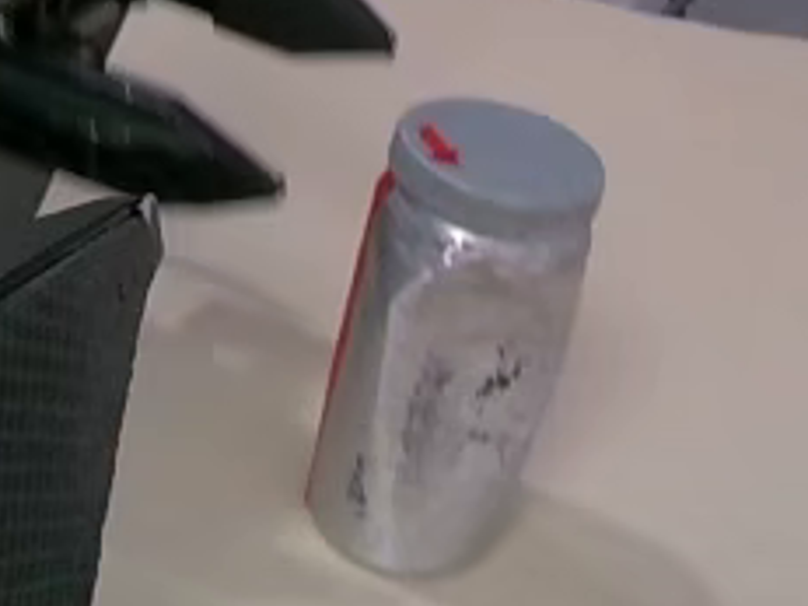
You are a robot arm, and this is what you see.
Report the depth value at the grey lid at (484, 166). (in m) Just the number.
0.324
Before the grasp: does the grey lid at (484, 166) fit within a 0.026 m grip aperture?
nope
